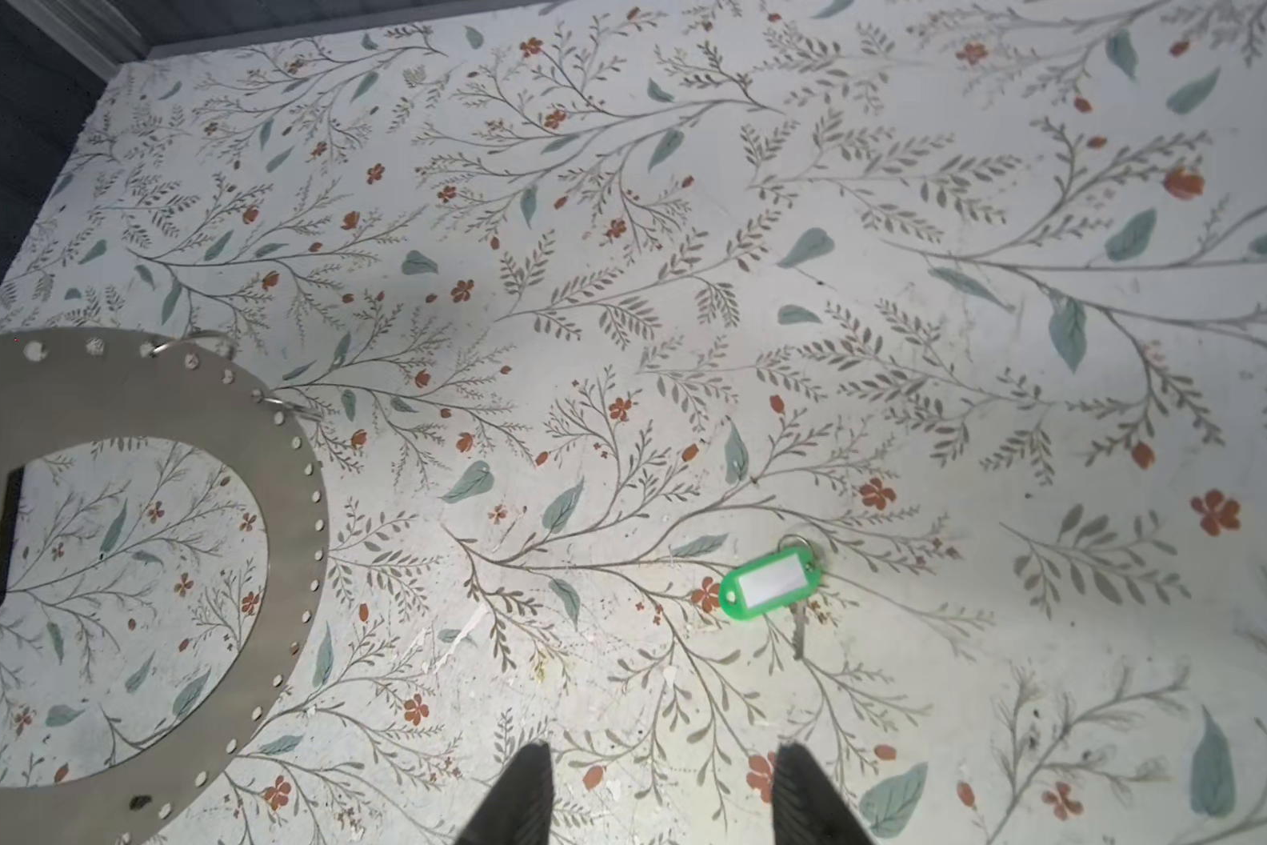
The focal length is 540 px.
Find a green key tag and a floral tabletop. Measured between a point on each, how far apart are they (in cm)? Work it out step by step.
Green key tag: at (771, 581), depth ≈ 24.8 cm
Floral tabletop: at (1005, 333), depth ≈ 25.7 cm
Gap across the image ≈ 15.8 cm
Depth gap = 25.7 − 24.8 = 0.9 cm
Total distance = √(gap across the image² + depth gap²) = √(15.8² + 0.9²) = 15.8 cm
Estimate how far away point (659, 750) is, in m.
0.245
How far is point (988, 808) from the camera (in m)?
0.209
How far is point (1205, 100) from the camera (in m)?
0.264
